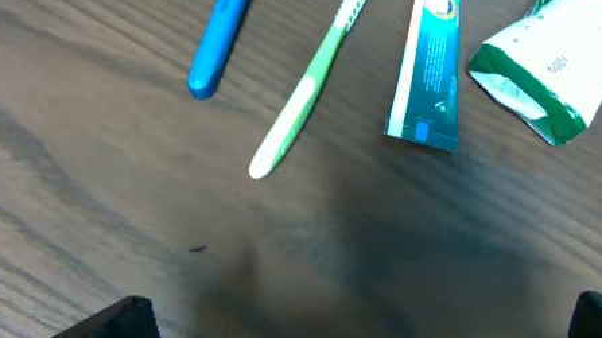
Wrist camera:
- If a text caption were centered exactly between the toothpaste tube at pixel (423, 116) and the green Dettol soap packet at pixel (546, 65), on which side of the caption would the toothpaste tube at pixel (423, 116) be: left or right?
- left
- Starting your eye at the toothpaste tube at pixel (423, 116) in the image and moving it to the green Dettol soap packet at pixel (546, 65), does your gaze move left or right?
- right
